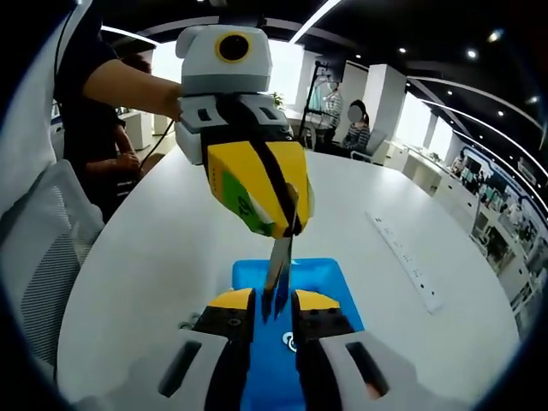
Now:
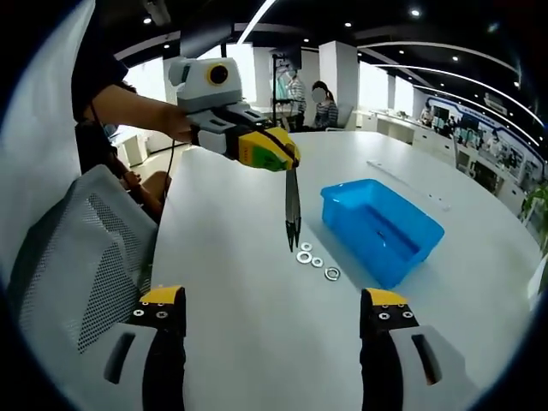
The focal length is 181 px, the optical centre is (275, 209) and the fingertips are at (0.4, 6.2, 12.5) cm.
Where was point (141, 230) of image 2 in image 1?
[88, 228]
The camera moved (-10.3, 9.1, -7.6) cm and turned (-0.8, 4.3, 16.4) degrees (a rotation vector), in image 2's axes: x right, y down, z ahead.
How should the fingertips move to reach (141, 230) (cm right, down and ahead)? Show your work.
Same point in image 1: (88, 228)
Lens distortion: too large to triangulate
Depth by eye ≈ 24.3 cm
Right of the camera ≈ -22.4 cm
Down from the camera ≈ 3.6 cm
From the fingertips = (right, down, depth) − fingertips = (-22.4, 3.6, 24.3) − (0.4, 6.2, 12.5) = (-22.8, -2.6, 11.8) cm
Would the fingertips close on that exact spot? no
